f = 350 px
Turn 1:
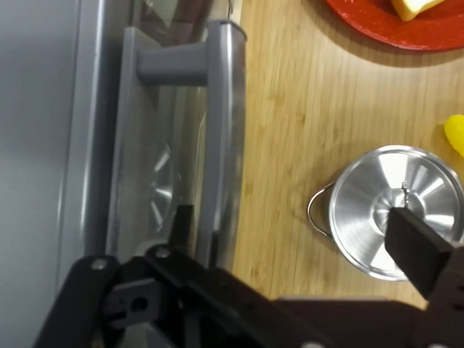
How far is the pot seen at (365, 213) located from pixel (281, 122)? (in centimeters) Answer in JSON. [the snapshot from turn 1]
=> {"estimate_cm": 13.4}
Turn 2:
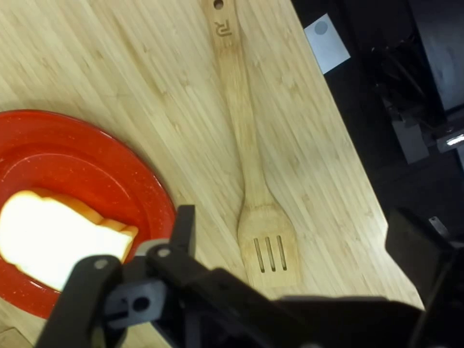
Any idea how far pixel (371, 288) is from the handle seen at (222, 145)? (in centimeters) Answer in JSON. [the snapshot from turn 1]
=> {"estimate_cm": 32.3}
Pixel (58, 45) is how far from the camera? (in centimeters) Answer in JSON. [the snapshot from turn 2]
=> {"estimate_cm": 30.7}
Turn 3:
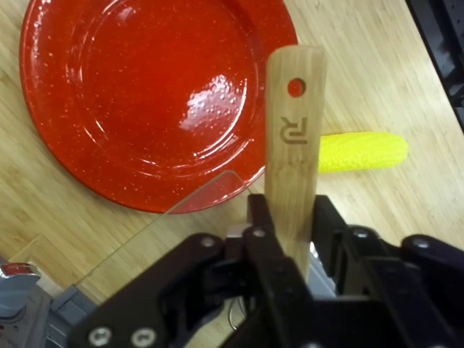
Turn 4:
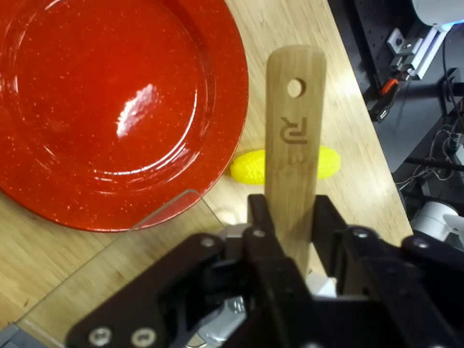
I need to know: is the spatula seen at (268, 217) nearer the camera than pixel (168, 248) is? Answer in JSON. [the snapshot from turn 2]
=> {"estimate": false}
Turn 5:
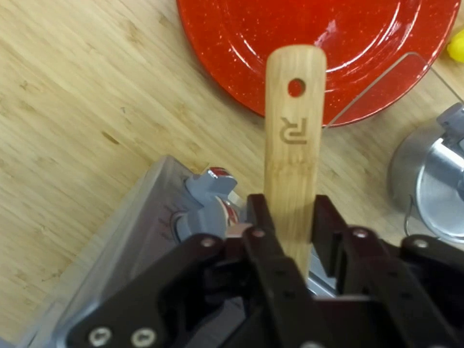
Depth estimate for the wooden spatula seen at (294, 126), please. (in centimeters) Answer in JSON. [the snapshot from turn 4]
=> {"estimate_cm": 15.0}
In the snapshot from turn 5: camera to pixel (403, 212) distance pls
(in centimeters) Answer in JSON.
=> {"estimate_cm": 39.5}
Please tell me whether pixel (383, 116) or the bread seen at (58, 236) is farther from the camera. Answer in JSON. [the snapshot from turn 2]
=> {"estimate": "pixel (383, 116)"}
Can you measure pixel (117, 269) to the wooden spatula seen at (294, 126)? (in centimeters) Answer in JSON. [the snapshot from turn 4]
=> {"estimate_cm": 27.2}
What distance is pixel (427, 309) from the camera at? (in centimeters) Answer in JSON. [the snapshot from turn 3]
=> {"estimate_cm": 8.2}
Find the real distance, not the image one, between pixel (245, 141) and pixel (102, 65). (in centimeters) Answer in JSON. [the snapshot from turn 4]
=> {"estimate_cm": 17.5}
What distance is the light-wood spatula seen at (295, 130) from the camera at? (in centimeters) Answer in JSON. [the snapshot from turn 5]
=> {"estimate_cm": 14.9}
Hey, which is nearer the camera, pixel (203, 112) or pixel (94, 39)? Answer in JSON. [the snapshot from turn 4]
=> {"estimate": "pixel (94, 39)"}
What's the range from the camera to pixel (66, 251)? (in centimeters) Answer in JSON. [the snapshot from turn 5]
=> {"estimate_cm": 36.1}
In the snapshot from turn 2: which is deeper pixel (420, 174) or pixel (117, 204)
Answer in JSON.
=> {"estimate": "pixel (420, 174)"}
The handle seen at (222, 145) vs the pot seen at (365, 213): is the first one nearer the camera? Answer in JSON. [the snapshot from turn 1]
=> {"estimate": true}
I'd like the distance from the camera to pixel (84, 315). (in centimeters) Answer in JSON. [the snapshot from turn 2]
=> {"estimate_cm": 8.6}
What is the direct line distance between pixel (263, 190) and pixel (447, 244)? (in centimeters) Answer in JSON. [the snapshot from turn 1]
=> {"estimate_cm": 26.5}
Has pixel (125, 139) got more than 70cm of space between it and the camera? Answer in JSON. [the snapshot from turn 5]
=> {"estimate": false}
